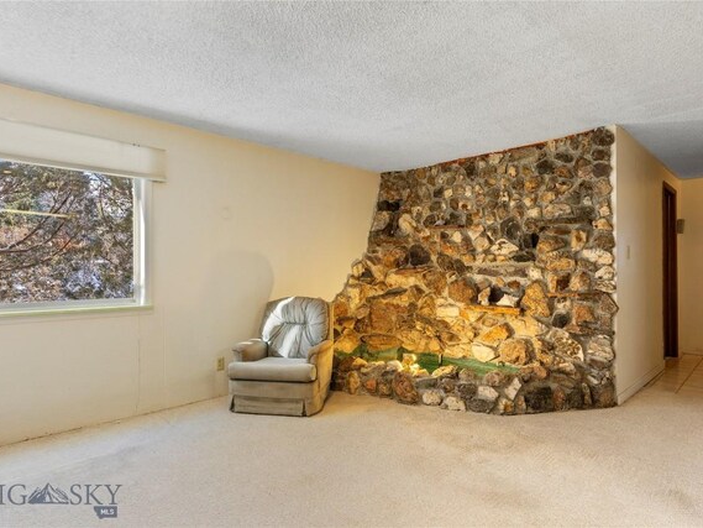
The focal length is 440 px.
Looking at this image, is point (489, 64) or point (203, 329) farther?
point (203, 329)

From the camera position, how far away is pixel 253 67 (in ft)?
7.85

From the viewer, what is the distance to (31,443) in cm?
276

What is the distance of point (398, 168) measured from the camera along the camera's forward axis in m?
4.85

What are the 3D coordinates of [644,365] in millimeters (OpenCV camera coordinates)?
(2731, 944, 3970)

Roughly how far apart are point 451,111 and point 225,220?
2.07 meters

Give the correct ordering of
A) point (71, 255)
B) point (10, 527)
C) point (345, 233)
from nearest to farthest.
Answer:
point (10, 527) → point (71, 255) → point (345, 233)

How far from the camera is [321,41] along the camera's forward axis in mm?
2094

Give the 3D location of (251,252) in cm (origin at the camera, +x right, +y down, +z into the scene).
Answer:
(-90, -10, 398)

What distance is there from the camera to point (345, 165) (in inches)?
186

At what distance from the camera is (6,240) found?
2.84 m

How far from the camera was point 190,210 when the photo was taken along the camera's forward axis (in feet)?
11.8

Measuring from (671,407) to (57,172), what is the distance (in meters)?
4.81

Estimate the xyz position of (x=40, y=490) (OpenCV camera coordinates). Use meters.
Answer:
(-1.54, 1.12, 2.21)

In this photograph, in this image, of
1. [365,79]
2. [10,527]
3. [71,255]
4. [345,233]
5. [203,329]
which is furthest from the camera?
[345,233]

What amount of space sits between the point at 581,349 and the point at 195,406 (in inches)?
123

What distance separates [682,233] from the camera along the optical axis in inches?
212

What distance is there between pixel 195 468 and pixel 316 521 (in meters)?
0.88

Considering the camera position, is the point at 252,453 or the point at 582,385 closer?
the point at 252,453

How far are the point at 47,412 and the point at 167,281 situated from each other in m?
1.13

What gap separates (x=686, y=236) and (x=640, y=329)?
2444 millimetres

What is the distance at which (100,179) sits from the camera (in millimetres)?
3208
